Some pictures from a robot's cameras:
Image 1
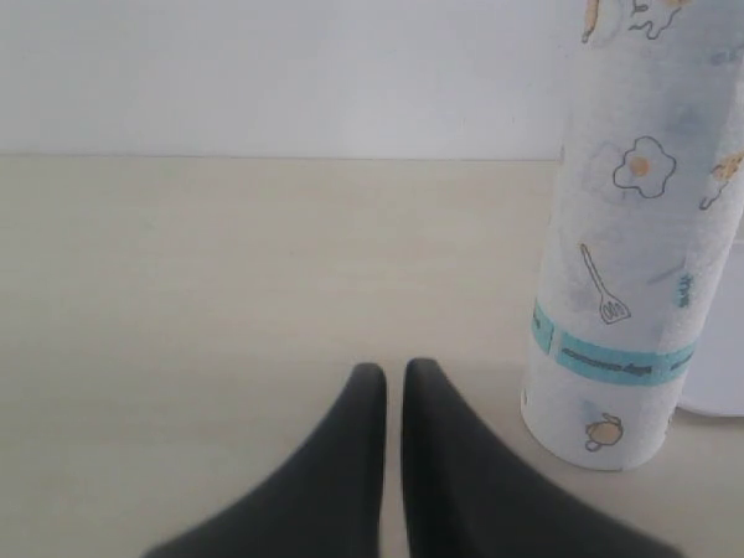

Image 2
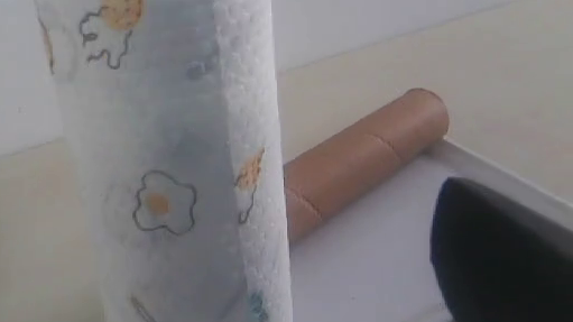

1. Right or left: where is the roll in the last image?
Left
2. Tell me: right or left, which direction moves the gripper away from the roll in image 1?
Left
